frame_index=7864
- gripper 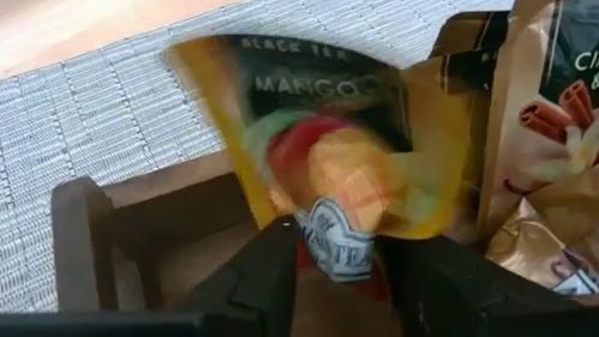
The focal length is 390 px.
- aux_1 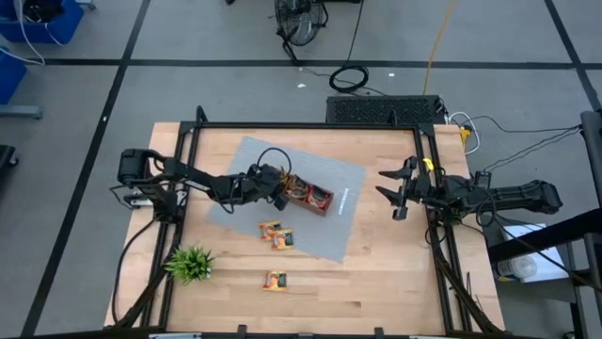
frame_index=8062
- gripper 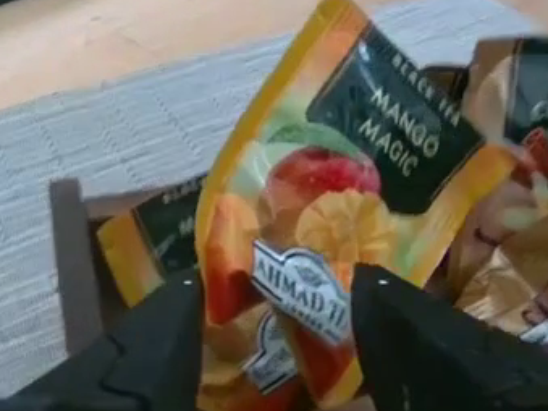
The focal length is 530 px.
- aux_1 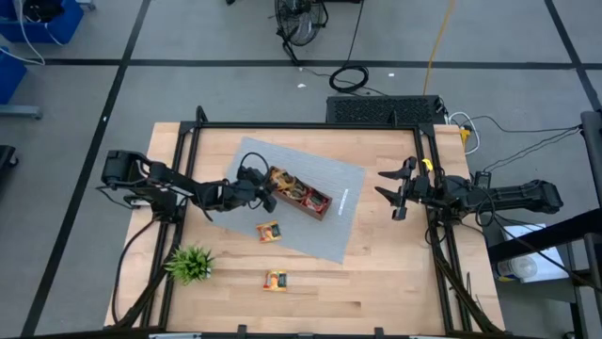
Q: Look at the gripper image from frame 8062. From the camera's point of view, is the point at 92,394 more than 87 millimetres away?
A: no
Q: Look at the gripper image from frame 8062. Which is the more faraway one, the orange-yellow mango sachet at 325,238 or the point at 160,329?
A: the orange-yellow mango sachet at 325,238
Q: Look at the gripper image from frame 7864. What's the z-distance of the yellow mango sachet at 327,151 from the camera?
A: approx. 93 millimetres
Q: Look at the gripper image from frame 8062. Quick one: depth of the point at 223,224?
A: approx. 103 millimetres
